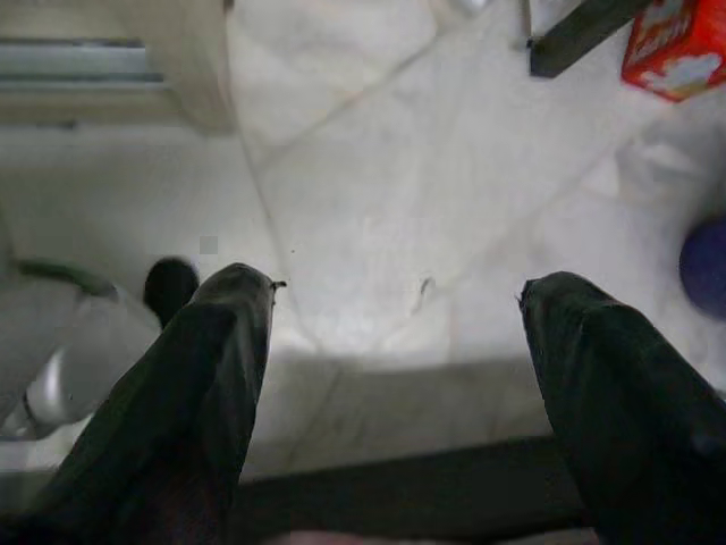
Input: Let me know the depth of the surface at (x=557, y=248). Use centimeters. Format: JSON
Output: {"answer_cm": 68.3}
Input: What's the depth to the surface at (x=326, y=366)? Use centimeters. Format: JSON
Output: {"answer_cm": 62.2}
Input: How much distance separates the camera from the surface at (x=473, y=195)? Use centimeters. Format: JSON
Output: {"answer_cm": 65.7}
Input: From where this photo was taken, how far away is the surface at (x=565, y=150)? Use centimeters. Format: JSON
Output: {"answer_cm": 67.5}
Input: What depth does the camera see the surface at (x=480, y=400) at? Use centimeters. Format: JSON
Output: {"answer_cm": 65.8}
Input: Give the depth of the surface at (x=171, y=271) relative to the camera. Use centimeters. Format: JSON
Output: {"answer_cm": 59.1}
